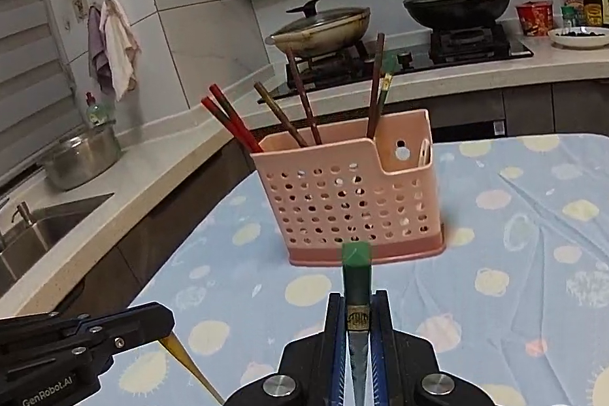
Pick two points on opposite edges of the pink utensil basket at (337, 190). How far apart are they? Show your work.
Real size ≈ 18.0 cm
Edges: (271, 206), (435, 181)
Size in the image = √((435 − 271)² + (206 − 181)²) = 166 px
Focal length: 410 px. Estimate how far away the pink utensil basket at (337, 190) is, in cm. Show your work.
Depth = focal length × real size ÷ size in the image = 410 × 18.0 ÷ 166 = 44.5 cm
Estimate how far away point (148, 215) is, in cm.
72.1
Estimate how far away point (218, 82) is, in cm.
119.9
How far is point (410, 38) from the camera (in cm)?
137.8
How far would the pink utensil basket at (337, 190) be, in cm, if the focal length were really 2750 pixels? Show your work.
Depth = focal length × real size ÷ size in the image = 2750 × 18.0 ÷ 166 = 298.2 cm
